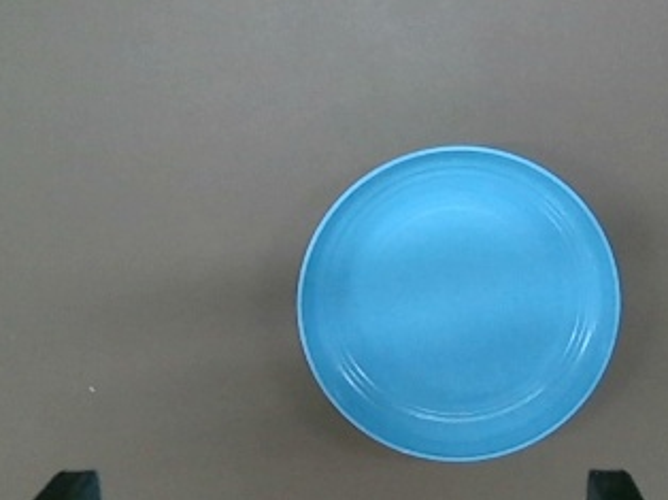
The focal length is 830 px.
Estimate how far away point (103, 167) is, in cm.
51.8
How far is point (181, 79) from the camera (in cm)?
51.4
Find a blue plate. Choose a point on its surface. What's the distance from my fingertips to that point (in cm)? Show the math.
Where the fingertips would meet: pixel (346, 489), depth ≈ 16.4 cm
Blue plate: pixel (460, 301), depth ≈ 52.1 cm
Ahead = object depth - fingertip depth = 52.1 - 16.4 = 35.7 cm
Right of the fingertips ≈ 5.0 cm
Down from the fingertips ≈ 1.6 cm
Straight-line distance = √(ahead² + right² + down²) = √(35.7² + 5.0² + 1.6²) = 36.1 cm
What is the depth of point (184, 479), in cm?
53.6
